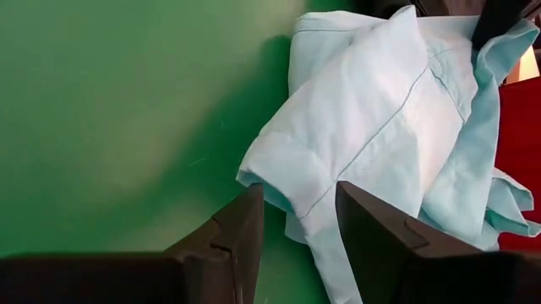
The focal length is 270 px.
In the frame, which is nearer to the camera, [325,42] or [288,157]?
[288,157]

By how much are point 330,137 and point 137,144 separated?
102 mm

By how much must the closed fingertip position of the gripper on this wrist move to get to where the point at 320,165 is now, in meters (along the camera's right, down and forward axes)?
(0.014, -0.012, 0.026)

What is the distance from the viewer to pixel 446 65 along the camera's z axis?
191 mm

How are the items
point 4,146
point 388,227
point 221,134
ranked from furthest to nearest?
point 221,134 > point 4,146 > point 388,227

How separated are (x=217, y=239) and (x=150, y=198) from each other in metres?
0.101

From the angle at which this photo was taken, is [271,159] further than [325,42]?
No

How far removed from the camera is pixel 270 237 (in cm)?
19.7

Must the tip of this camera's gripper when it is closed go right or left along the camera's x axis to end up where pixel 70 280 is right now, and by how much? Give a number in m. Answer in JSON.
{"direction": "left", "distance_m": 0.036}

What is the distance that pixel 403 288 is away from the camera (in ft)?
0.203

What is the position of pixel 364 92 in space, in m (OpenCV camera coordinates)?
(0.050, -0.032, 0.146)

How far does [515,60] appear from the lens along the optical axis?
0.223 metres

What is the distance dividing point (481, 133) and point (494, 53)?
0.074 m

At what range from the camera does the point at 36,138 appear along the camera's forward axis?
12.0cm

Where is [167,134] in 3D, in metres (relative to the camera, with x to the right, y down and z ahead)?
(-0.059, -0.011, 0.157)

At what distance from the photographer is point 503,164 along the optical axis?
1.154 ft

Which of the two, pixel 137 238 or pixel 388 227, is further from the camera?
pixel 137 238

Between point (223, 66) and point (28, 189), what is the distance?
12.4cm

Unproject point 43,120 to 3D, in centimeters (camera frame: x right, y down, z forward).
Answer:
(-10.3, -1.5, 12.2)

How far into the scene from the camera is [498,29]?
219mm

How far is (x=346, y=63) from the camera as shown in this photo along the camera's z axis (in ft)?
0.484

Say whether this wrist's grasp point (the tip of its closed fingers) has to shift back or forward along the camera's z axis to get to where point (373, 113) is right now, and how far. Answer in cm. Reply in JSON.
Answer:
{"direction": "forward", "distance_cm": 3.8}

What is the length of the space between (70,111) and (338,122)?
130 millimetres

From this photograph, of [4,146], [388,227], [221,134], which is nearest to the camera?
[388,227]

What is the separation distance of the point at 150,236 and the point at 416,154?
0.152 metres

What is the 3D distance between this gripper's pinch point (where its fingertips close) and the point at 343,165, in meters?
0.042

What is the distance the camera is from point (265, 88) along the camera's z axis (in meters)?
0.206
